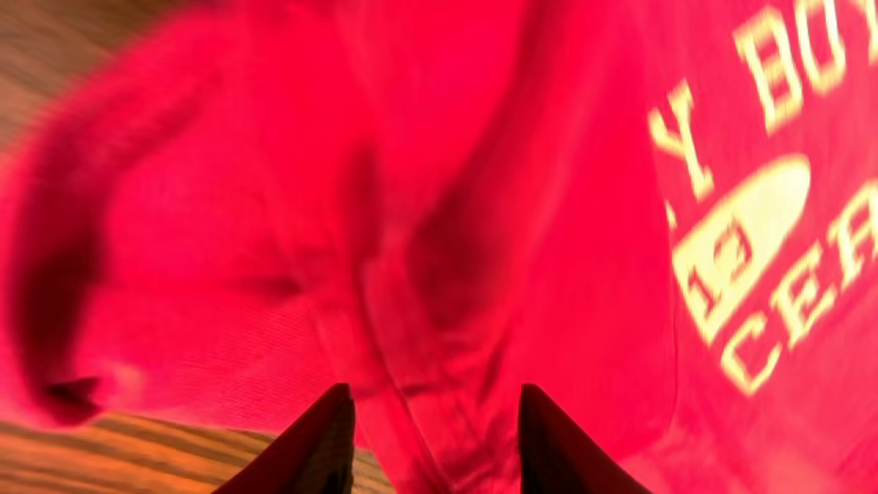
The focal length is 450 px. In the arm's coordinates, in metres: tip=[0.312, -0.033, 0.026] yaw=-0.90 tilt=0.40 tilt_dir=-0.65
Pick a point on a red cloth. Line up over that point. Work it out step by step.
Red cloth: pixel (354, 190)
Where the gripper would land: (382, 316)
Error right in the image: about -0.006 m
Error up in the image: about 0.039 m
Image right, in the arm's axes = (cos(yaw), sin(yaw)) = (cos(-0.90), sin(-0.90)) = (0.622, -0.783)
Image up, in the arm's axes = (-sin(yaw), cos(yaw)) = (0.783, 0.622)
Move = error right * image right + error up * image up = -0.006 * (0.622, -0.783) + 0.039 * (0.783, 0.622) = (0.027, 0.029) m
New position = tip + move = (0.312, -0.033) + (0.027, 0.029) = (0.339, -0.004) m
Distance to move = sqrt(0.027^2 + 0.029^2) = 0.040 m
Lined up to begin with (within 0.02 m)? 0.040 >= 0.02, so no
